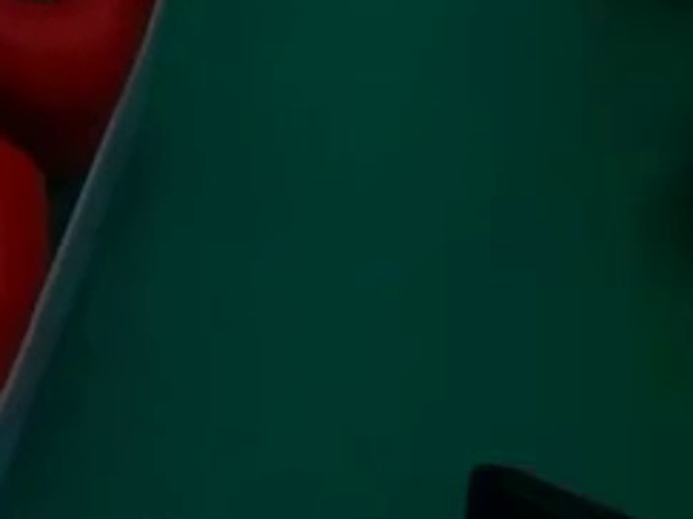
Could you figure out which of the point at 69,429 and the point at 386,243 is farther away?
the point at 386,243
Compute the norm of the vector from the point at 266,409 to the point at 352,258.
2.4 inches
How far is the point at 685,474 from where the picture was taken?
11.5 inches
